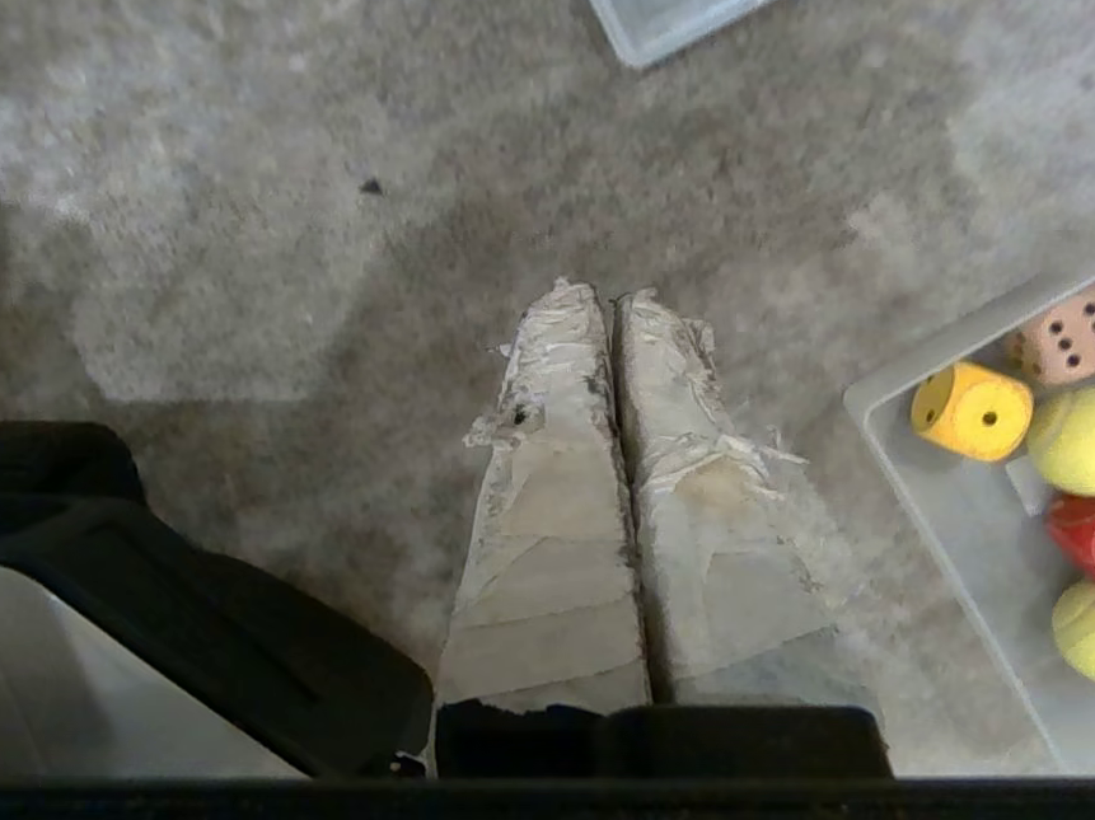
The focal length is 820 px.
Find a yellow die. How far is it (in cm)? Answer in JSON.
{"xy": [971, 404], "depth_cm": 47.1}
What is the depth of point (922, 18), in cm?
48.9
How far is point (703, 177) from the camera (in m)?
0.509
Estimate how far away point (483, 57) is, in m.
0.505
